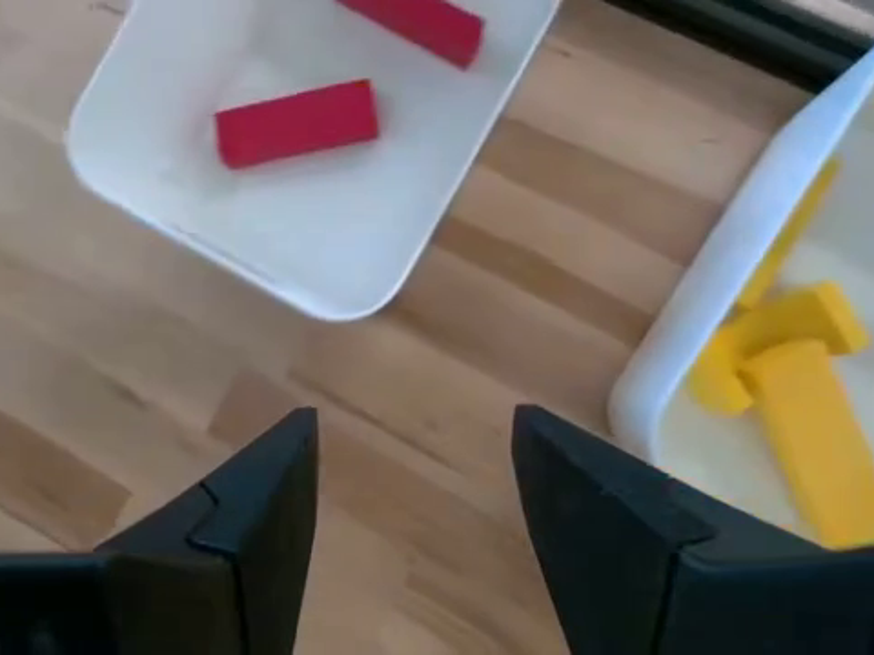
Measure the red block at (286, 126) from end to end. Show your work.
Real size ~ 7.5 cm
Edge pixels: (219, 141), (373, 108)
Size in the image = sqrt((373 - 219)**2 + (141 - 108)**2) = 157 px
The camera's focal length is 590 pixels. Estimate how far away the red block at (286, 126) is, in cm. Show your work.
Distance = focal length * real size / size in the image = 590 * 7.5 / 157 = 28.2 cm
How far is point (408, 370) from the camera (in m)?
0.284
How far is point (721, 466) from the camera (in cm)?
26.7
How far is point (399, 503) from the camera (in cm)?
28.0
